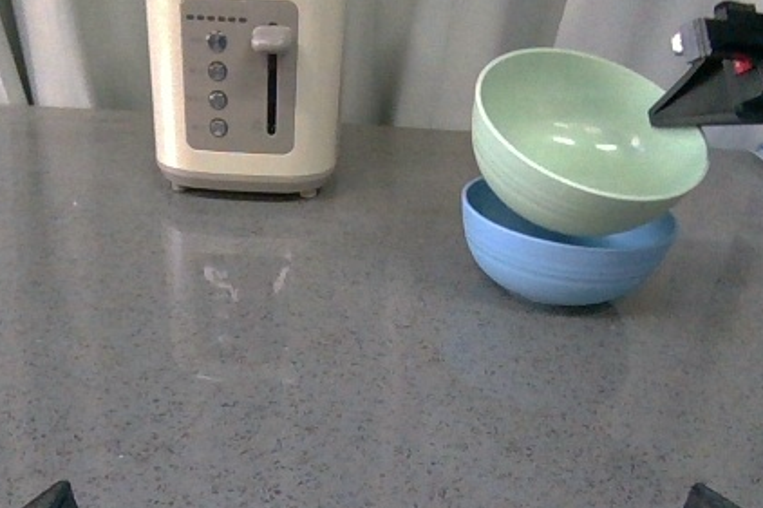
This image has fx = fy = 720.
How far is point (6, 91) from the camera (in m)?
0.81
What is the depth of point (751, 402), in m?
0.38
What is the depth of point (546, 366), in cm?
40.1
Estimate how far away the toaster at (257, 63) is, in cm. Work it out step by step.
True span ~ 14.0 cm
Opposite edges: (151, 58), (341, 67)
Span in the image = sqrt((341 - 151)**2 + (67 - 58)**2) = 190 px
Depth = focal length * true span / span in the image = 720 * 14.0 / 190 = 53.1 cm
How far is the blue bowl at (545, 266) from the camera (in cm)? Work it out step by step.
True span ~ 11.2 cm
Opposite edges: (465, 232), (655, 268)
Span in the image = sqrt((655 - 465)**2 + (268 - 232)**2) = 193 px
Depth = focal length * true span / span in the image = 720 * 11.2 / 193 = 41.8 cm
